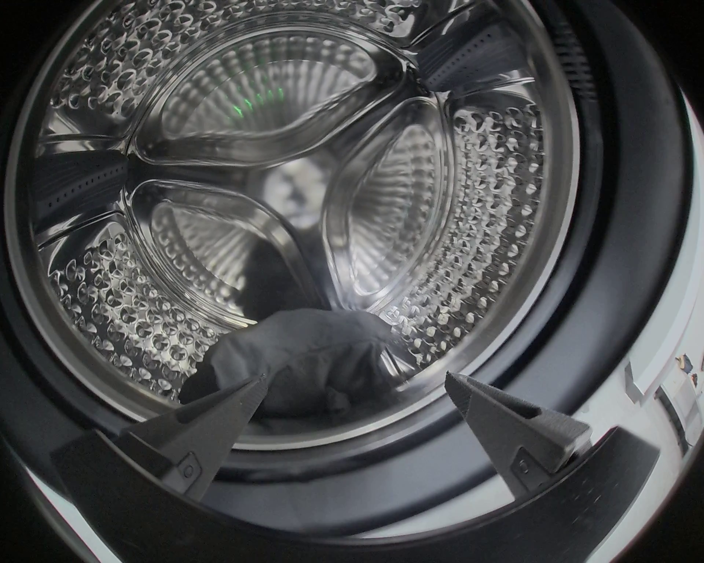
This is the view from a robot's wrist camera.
Operator: Distance of the spot at <334, 264> from the lens in meters? No need to be exact. Answer in JSON.
Robot: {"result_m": 0.29}
Operator: Distance of the spot at <297, 278> from the lens in meters? No need to be exact. Answer in JSON.
Robot: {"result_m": 0.29}
Operator: Distance of the spot at <308, 422> from the lens in meters? No need to be exact. Answer in JSON.
Robot: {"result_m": 0.14}
Operator: Distance of the spot at <360, 276> from the lens in meters? No need to be exact. Answer in JSON.
Robot: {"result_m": 0.32}
